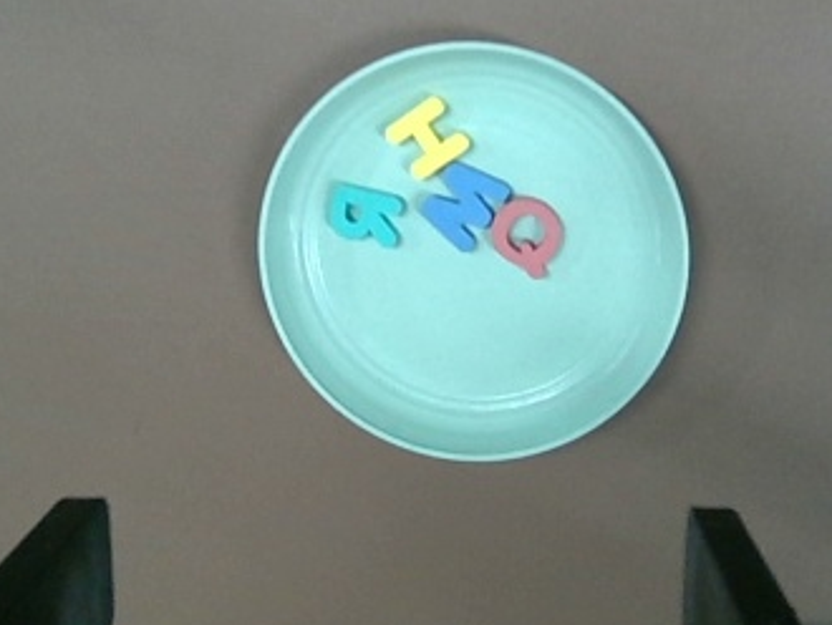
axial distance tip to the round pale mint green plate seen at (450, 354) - 31.5 cm
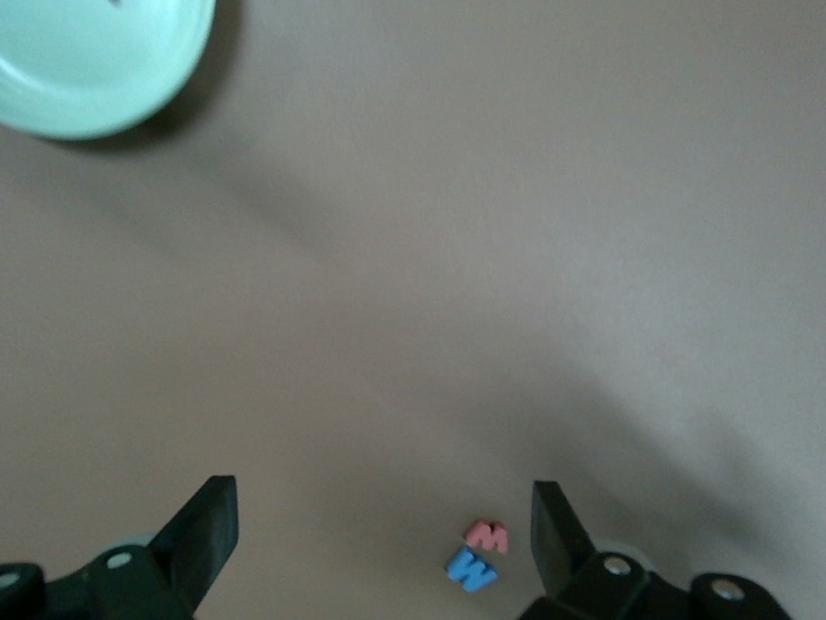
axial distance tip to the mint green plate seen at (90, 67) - 16.6 cm
